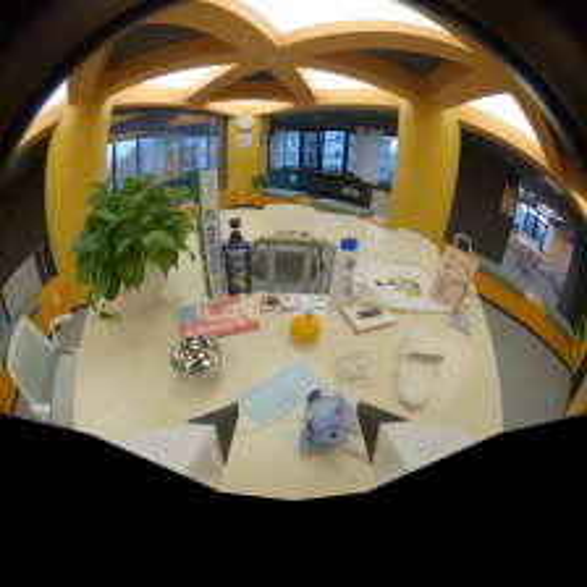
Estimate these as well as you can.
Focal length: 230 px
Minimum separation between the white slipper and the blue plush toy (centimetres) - 13 centimetres
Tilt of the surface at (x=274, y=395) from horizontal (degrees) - 0 deg
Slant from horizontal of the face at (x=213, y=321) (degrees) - 1 deg
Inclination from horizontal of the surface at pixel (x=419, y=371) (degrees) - 4 deg
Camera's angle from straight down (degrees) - 56 deg
